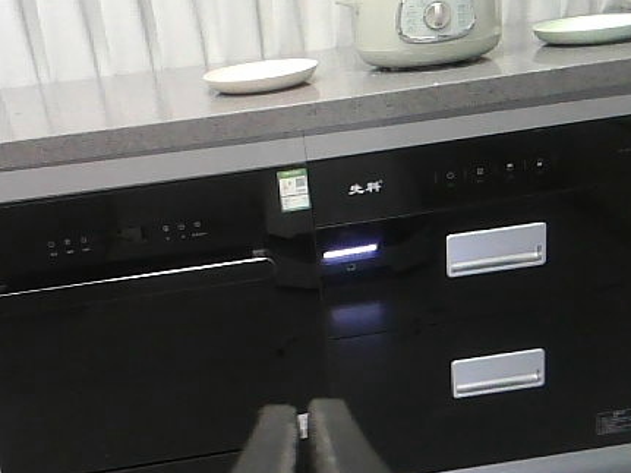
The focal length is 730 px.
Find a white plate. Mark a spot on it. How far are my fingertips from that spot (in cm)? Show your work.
Where the fingertips would meet: at (301, 455), depth ~ 12.0 cm
White plate: at (255, 81), depth ~ 115.2 cm
Forward = object depth - fingertip depth = 115.2 - 12.0 = 103.2 cm
Right of the fingertips ~ -7.0 cm
Down from the fingertips ~ -32.9 cm
Total distance = sqrt(forward**2 + right**2 + down**2) = sqrt(103.2**2 + (-7.0)**2 + (-32.9)**2) = 108.5 cm
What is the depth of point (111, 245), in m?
1.130
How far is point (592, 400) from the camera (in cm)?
133.3
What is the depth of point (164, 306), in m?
1.172
